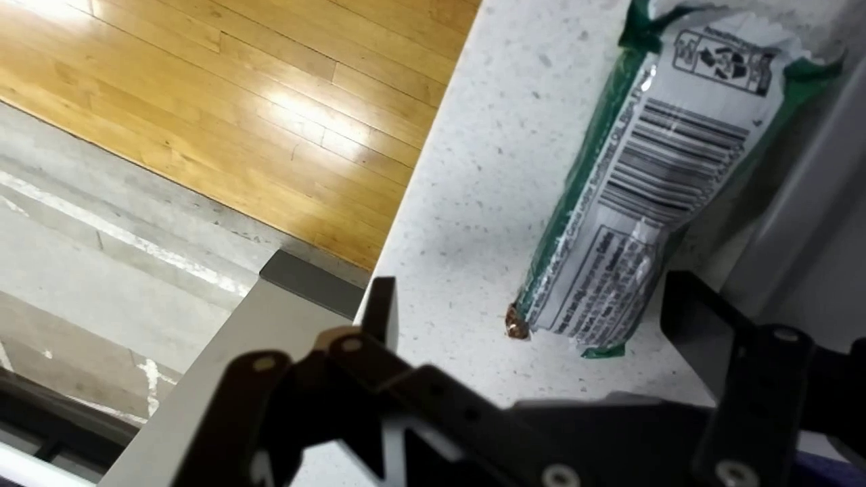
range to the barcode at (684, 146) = 122 mm.
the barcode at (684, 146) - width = 26 mm.
